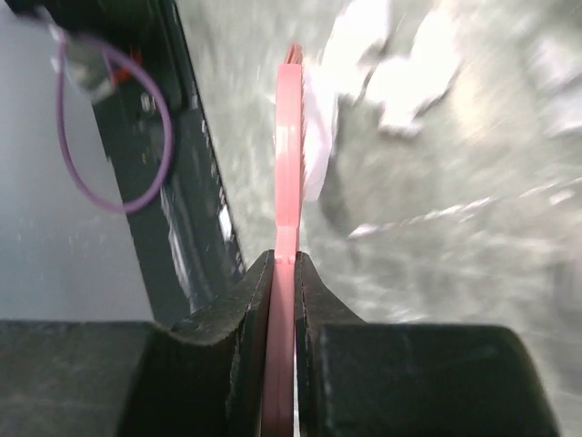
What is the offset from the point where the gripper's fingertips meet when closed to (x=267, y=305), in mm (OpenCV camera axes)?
(-2, 4, -58)

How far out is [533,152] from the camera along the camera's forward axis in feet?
0.815

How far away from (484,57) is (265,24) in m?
0.179

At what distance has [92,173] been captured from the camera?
0.390 metres

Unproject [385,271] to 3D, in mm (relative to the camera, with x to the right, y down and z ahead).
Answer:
(71, 45, 291)

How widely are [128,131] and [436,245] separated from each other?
31.4 cm

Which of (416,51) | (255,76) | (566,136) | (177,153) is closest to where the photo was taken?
(566,136)

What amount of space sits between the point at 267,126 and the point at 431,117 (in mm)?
136

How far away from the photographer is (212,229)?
34.3 centimetres

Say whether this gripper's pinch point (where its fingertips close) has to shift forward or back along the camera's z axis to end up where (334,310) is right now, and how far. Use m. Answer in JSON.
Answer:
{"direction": "back", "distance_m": 0.065}

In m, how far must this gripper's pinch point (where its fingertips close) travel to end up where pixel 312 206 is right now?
0.162

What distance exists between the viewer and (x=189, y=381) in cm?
4.3

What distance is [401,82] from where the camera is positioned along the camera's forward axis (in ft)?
0.903

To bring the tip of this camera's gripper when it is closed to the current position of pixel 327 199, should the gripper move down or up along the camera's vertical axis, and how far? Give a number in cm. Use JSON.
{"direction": "up", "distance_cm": 3.3}

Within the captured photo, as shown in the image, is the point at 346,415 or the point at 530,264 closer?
the point at 346,415

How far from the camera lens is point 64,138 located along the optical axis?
401 millimetres

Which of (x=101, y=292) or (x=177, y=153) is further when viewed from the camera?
(x=101, y=292)

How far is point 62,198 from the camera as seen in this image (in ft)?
1.342

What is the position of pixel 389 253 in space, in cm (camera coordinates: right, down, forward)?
(7.4, 3.0, 28.8)

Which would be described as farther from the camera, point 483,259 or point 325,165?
point 325,165

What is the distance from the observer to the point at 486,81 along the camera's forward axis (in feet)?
0.837

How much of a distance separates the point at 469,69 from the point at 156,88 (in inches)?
10.84

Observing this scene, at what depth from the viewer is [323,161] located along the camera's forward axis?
30.2 centimetres

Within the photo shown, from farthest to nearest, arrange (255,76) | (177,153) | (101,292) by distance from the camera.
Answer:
(101,292)
(177,153)
(255,76)

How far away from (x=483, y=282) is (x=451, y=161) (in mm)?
94

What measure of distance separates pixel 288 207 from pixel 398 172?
17.1 centimetres

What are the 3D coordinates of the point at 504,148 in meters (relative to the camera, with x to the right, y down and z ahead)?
(0.148, -0.048, 0.254)
